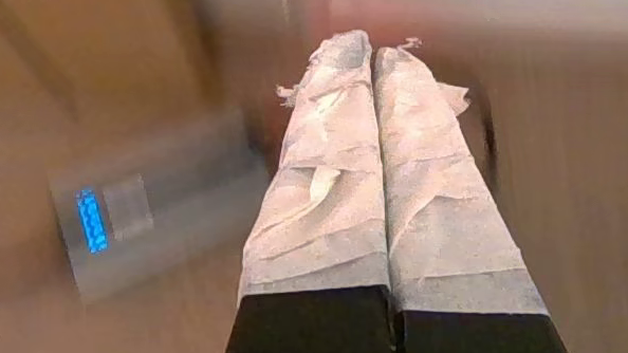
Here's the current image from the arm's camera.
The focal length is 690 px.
Ignore everything else; how wide is the small grey box? Tell me briefly.
Somewhere near 0.209 m.

How far is the small grey box from me, looking through this camera? Answer in a sentence.
It's about 0.681 m away.

